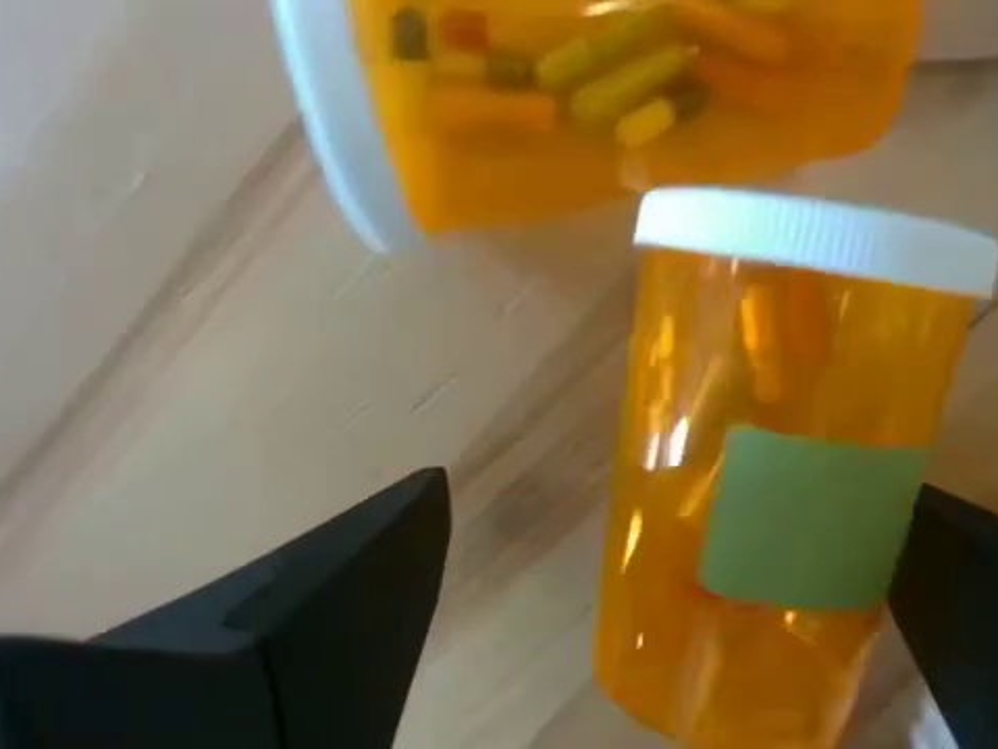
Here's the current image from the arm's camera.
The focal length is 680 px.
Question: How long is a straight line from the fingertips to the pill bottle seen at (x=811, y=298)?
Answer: 4.8 centimetres.

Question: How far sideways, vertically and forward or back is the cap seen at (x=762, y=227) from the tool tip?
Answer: Right by 0.8 centimetres / up by 4.6 centimetres / back by 2.1 centimetres.

